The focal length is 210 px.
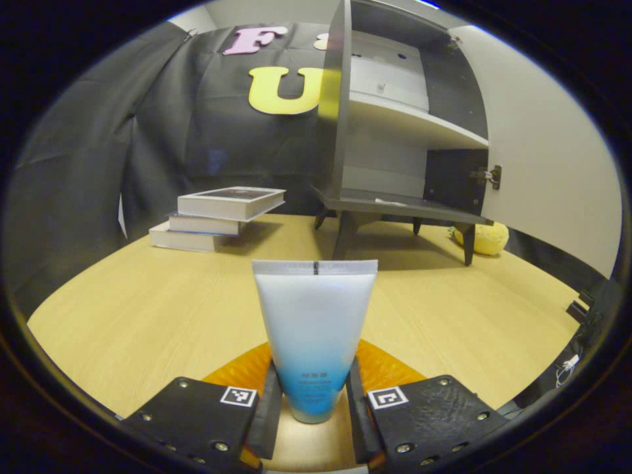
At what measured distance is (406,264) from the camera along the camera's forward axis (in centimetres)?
19.6

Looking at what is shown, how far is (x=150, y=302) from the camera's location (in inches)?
3.98

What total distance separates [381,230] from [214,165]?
30.2 centimetres

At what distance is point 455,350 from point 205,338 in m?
0.142

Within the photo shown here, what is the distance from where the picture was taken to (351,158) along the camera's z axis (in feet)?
0.838

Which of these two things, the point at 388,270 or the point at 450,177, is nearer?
the point at 388,270

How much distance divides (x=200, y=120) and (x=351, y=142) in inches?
11.01

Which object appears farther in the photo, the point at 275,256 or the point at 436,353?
the point at 275,256

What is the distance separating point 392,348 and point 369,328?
21 mm

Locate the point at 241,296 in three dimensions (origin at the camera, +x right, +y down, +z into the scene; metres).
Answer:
(-0.050, 0.045, 0.130)

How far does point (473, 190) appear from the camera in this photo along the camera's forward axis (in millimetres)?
184

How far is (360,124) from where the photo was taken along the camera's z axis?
197 mm

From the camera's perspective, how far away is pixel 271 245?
0.220m

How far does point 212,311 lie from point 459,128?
0.849 feet

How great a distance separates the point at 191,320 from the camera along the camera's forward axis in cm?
9.8

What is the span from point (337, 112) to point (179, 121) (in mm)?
344

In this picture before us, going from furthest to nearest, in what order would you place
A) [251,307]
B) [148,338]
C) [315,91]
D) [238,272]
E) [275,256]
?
1. [315,91]
2. [275,256]
3. [238,272]
4. [251,307]
5. [148,338]

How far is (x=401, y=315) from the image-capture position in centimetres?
12.2

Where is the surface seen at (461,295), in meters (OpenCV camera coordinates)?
(0.125, 0.056, 0.142)

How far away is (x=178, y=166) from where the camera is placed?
0.304m

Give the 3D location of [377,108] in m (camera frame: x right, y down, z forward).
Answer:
(0.050, -0.119, 0.137)

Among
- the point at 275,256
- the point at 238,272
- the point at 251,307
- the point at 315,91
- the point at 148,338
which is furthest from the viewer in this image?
the point at 315,91
